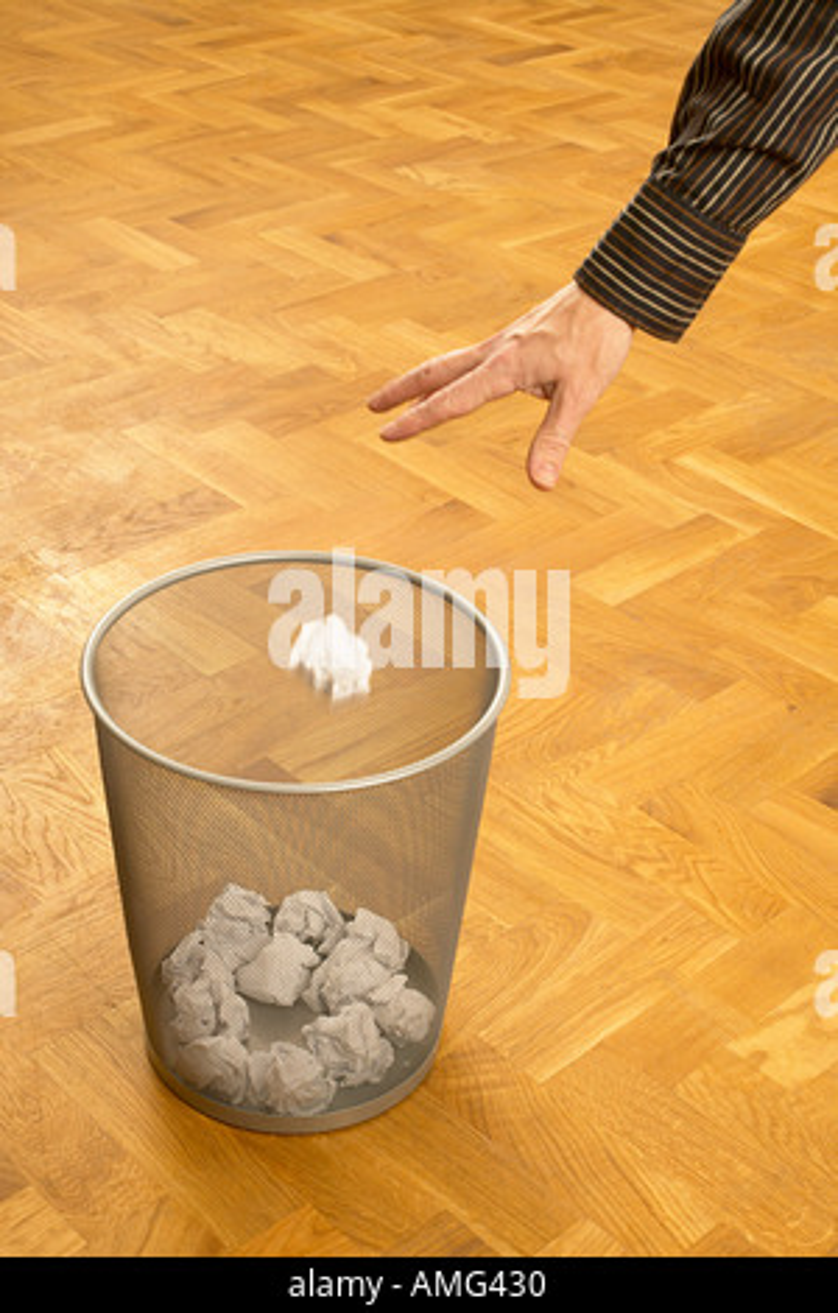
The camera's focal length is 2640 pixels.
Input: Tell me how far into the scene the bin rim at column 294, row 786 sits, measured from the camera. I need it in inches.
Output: Approximately 71.0 in.
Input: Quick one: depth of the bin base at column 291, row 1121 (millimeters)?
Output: The bin base at column 291, row 1121 sits about 1955 mm away.
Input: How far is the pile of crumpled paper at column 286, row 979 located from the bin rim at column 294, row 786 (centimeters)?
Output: Looks like 22.7 cm.
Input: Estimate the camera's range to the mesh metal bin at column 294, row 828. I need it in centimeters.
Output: About 187.5 cm.
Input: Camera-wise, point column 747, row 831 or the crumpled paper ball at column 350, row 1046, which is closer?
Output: Closer: the crumpled paper ball at column 350, row 1046
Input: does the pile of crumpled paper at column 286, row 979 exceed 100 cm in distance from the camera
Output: Yep
